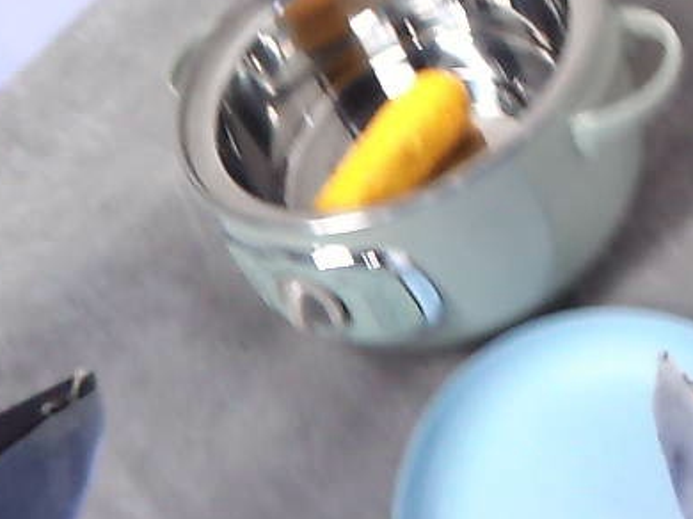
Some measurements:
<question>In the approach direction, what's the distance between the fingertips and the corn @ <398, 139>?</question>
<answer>32.2 cm</answer>
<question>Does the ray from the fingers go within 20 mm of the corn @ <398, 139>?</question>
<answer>No</answer>
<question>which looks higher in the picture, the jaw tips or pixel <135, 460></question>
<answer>The jaw tips</answer>
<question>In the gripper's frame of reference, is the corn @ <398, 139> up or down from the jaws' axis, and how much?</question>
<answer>3.7 cm down</answer>
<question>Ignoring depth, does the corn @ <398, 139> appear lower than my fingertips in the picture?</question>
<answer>No</answer>
